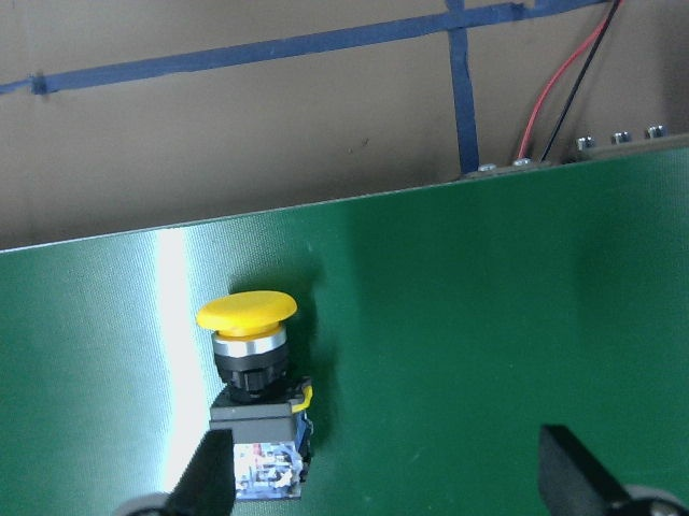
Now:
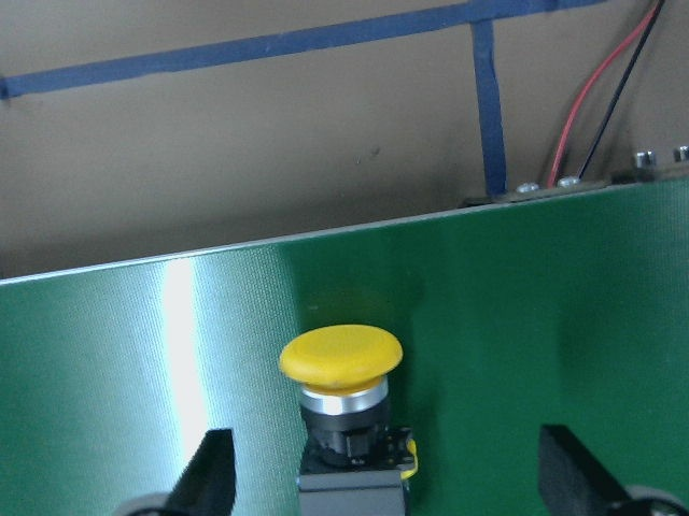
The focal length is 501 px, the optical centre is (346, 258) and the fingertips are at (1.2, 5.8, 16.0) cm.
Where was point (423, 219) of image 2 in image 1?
[398, 193]
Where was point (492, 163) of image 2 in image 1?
[466, 153]
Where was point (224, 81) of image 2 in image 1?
[234, 79]
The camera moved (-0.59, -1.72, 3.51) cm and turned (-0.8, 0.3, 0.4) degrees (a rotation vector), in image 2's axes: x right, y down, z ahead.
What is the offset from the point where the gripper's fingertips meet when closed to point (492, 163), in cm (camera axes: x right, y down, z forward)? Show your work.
Match in image 1: (466, 153)
Lens distortion: small
Without the rotation = (466, 153) rotated by (0.8, -0.3, -0.4) degrees = (463, 145)
Shift in x = 463 - 492 = -29 px
Pixels from centre = 463 - 346 = 117 px
Depth = (focal length × move right - pixels from centre × move ahead) / shift = (501 × (-0.59) - 117 × 3.51) / (-29) = (-295.59 - 410.67) / (-29) = -706.26 / (-29) = 24.4 cm
Right of the camera = (x - centre x) × depth / focal length = (492 - 346) × 24.4 / 501 = 7.1 cm
Down from the camera = (y - centre y) × depth / focal length = (163 - 258) × 24.4 / 501 = -4.6 cm
Offset = (right, down, depth) - fingertips = (7.1, -4.6, 24.4) - (1.2, 5.8, 16.0) = (5.9, -10.4, 8.4) cm
Between the fingers? no
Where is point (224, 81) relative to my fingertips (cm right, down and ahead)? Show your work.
Match in image 1: (234, 79)
Lens distortion: small
Without the rotation = (234, 79) rotated by (0.8, -0.3, -0.4) degrees = (229, 72)
Shift in y = 72 - 81 = -9 px, too small to triangulate
Estimated depth ≈ 24.3 cm
Right of the camera = (x - centre x) × depth / focal length = (224 - 346) × 24.3 / 501 = -5.9 cm
Down from the camera = (y - centre y) × depth / focal length = (81 - 258) × 24.3 / 501 = -8.6 cm
Offset = (right, down, depth) - fingertips = (-5.9, -8.6, 24.3) - (1.2, 5.8, 16.0) = (-7.1, -14.4, 8.3) cm
Between the fingers? no
